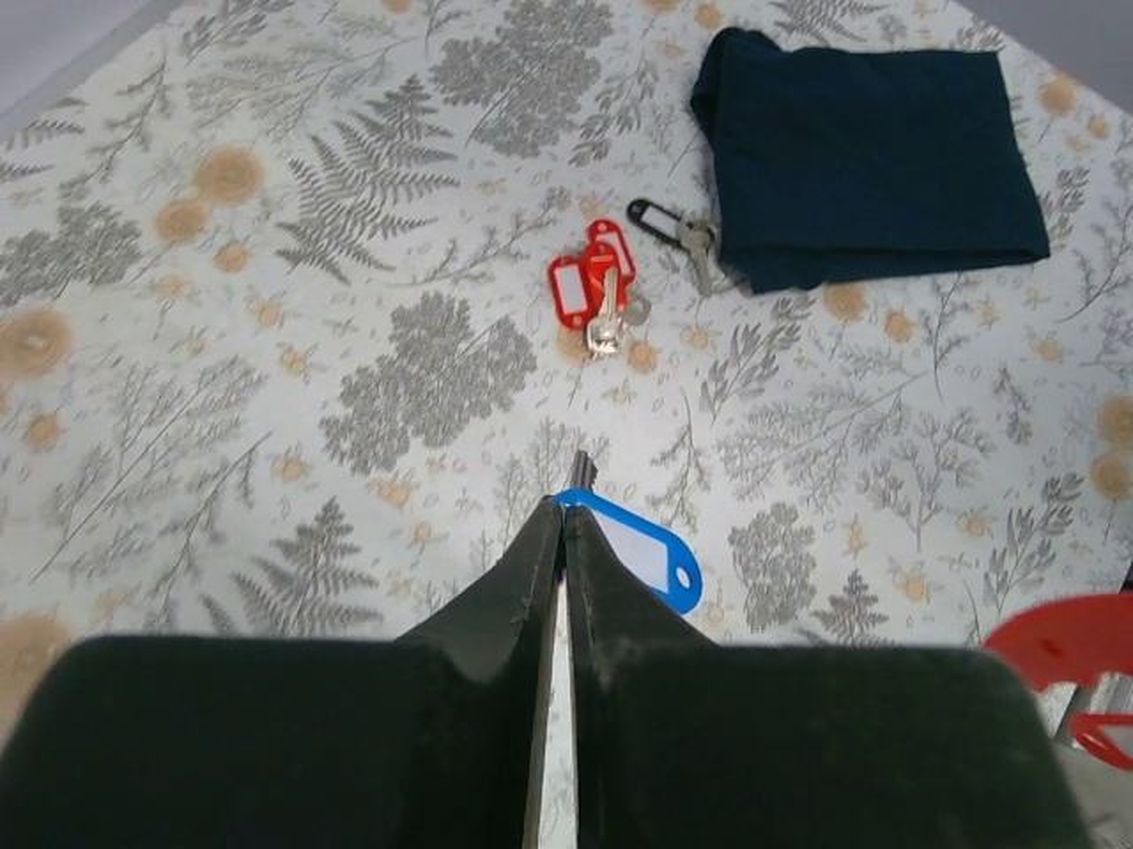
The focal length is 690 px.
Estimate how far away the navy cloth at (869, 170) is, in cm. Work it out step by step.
True size: about 15.5 cm
Opposite edges: (856, 53), (881, 277)
Apparent size = sqrt((881 - 856)^2 + (277 - 53)^2) = 225 px
Distance from the camera = focal length * true size / apparent size = 690 * 15.5 / 225 = 47.5 cm
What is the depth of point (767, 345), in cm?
43.1
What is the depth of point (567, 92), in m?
0.47
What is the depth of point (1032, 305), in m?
0.46
